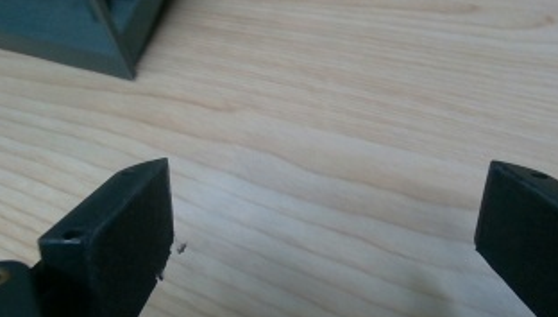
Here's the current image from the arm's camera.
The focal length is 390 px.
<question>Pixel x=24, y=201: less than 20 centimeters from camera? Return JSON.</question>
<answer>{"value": true}</answer>
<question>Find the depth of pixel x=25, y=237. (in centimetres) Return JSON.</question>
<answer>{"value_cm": 13.5}</answer>
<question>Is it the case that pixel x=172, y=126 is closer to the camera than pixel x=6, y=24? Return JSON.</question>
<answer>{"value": true}</answer>
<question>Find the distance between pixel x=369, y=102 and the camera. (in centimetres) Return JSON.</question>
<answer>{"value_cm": 15.7}</answer>
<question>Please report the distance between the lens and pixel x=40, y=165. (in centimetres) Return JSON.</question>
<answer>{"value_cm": 15.2}</answer>
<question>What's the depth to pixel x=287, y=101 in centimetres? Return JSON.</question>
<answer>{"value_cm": 16.1}</answer>
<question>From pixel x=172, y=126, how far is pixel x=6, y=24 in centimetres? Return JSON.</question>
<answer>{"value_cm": 10.1}</answer>
